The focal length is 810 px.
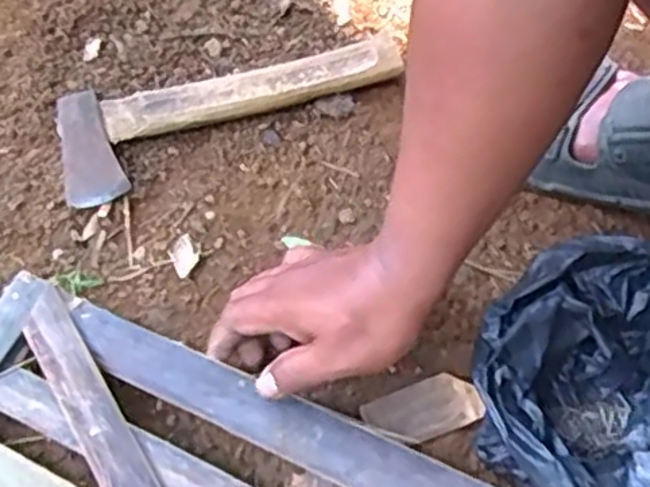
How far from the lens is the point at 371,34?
66.5cm

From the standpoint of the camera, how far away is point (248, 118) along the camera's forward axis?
0.629 metres

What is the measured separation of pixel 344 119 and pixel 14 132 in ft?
0.851

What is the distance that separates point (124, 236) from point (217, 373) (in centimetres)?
13.3

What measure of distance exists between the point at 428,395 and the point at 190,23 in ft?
1.122

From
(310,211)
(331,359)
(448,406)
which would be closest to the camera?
(331,359)

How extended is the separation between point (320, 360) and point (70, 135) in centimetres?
26.5

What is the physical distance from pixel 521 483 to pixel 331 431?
125mm

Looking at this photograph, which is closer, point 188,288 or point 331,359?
point 331,359

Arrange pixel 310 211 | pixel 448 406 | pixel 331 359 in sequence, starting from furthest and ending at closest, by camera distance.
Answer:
pixel 310 211 > pixel 448 406 > pixel 331 359

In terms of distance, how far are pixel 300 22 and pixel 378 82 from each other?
86 mm

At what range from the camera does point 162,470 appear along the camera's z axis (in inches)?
20.09

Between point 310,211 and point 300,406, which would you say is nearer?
point 300,406

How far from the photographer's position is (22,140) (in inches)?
24.46

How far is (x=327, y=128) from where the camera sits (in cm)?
63.1

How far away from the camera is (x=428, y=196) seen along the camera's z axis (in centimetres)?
43.9

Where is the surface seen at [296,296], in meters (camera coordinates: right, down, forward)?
(-0.018, 0.030, 0.500)

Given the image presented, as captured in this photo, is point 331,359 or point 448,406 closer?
point 331,359

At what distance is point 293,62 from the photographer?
2.059 ft

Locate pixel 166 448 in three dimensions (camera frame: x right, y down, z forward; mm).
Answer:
(-98, 123, 519)

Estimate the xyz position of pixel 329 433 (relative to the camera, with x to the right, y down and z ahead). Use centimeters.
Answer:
(0.2, 11.3, 51.4)

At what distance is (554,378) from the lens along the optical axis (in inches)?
21.46

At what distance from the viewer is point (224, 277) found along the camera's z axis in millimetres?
596
